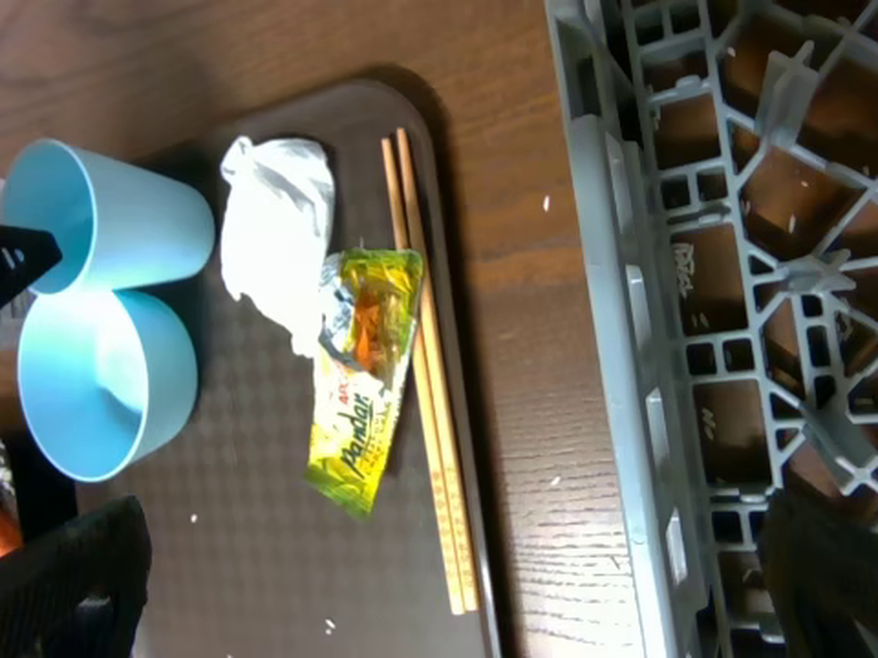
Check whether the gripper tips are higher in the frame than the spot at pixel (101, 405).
No.
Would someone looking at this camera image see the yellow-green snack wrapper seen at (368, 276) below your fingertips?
No.
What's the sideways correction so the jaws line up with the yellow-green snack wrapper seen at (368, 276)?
The left/right gap between the gripper fingers and the yellow-green snack wrapper measures 1.6 inches to the left.
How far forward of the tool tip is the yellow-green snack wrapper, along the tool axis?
Only counting the approach direction, the yellow-green snack wrapper is forward of the fingertip plane by 6.7 inches.
